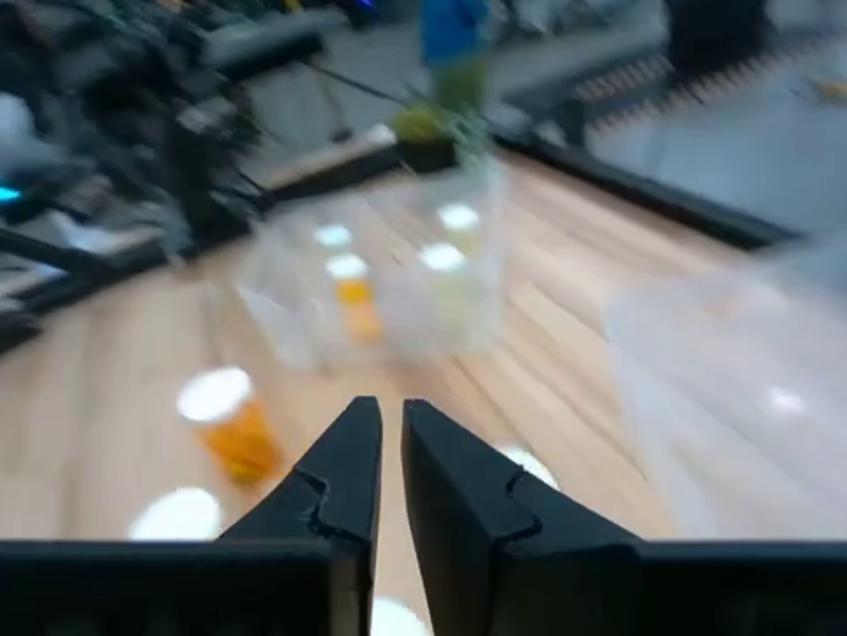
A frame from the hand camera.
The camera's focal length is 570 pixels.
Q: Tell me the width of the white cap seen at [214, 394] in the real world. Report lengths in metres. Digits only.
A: 0.043
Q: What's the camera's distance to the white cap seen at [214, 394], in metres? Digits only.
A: 0.343
